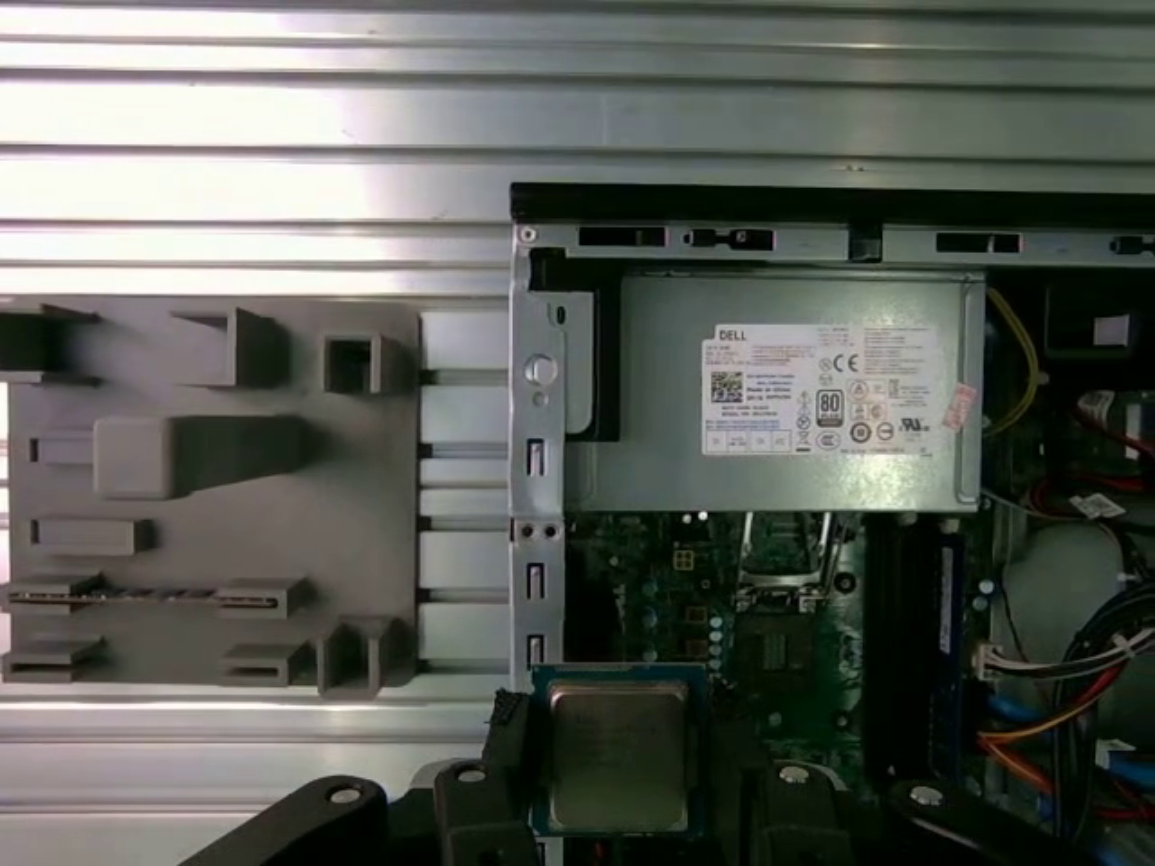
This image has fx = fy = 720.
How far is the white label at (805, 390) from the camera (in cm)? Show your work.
Actual size ≈ 7.7 cm
Opposite edges: (702, 390), (935, 390)
Apparent size = 935 − 702 = 233 px
Distance from the camera = focal length × actual size ÷ apparent size = 720 × 7.7 ÷ 233 = 23.8 cm
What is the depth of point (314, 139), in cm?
38.2
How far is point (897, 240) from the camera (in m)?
0.222
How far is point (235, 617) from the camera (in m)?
0.383
